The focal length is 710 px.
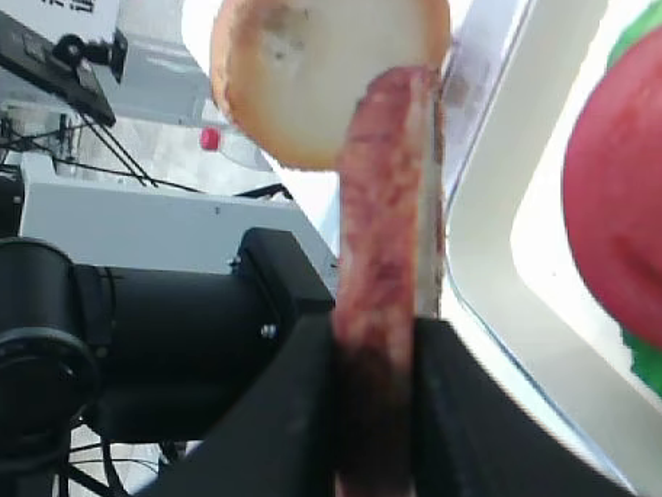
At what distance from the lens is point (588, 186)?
18.5 cm

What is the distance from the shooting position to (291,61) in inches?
10.19

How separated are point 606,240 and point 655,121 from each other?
32mm

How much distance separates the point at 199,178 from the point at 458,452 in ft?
9.868

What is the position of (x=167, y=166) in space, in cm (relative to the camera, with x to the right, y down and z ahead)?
(-76.9, -38.9, 339.6)

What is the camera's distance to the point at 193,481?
0.239 feet

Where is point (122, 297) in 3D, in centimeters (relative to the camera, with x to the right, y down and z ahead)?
(-11.1, 2.6, 39.0)

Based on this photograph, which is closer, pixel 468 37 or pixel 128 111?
pixel 468 37

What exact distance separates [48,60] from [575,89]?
41.89 inches

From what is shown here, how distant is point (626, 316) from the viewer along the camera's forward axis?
175 millimetres

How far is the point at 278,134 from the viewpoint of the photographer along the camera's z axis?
271 millimetres

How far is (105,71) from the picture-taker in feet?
3.984

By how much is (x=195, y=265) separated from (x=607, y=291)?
832 mm

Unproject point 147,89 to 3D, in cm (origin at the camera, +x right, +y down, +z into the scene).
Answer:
(-31.8, -27.7, 124.6)

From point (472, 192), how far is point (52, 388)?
228 mm

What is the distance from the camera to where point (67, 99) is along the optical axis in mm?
1069

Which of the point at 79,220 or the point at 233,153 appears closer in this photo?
the point at 79,220

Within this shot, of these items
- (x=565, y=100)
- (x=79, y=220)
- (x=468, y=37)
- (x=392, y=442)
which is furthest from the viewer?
(x=79, y=220)

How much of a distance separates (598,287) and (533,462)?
11.8 centimetres

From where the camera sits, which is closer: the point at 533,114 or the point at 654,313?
the point at 654,313

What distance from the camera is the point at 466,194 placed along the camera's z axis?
0.249 m

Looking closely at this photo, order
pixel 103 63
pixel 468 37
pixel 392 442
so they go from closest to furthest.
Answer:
1. pixel 392 442
2. pixel 468 37
3. pixel 103 63

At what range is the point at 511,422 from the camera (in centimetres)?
8.4
